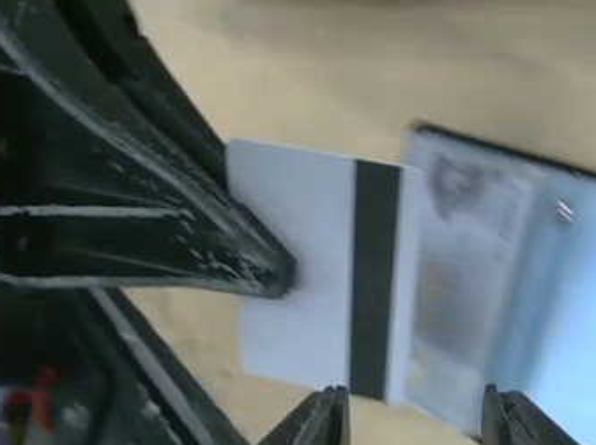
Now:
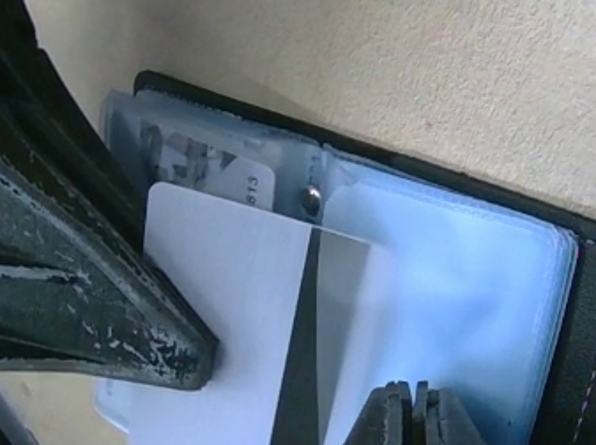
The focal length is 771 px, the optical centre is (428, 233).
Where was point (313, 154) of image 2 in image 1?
[565, 179]
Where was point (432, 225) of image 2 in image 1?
out of view
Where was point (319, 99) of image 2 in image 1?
[579, 147]
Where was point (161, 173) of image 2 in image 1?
[445, 189]
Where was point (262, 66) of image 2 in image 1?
[525, 123]
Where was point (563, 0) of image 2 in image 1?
out of view
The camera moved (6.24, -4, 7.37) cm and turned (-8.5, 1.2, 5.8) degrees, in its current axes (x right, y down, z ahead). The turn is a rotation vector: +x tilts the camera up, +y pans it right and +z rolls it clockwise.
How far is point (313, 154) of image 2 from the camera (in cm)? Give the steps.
Same point in image 1: (565, 179)
Lens distortion: small
With the camera's turn undone = (565, 179) rotated by (8.5, -1.2, -5.8) degrees = (539, 49)
Disparity in x = 539 - 313 = 226 px
Pixels from centre = 539 - 428 = 111 px
Depth = (focal length * move right - pixels from centre * move ahead) / disparity = (771 * 6.24 - 111 * 7.37) / 226 = (4811.04 - 818.07) / 226 = 3992.97 / 226 = 17.7 cm
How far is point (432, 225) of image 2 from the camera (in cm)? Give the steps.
Same point in image 1: out of view, so can't triangulate
Depth ≈ 14.9 cm
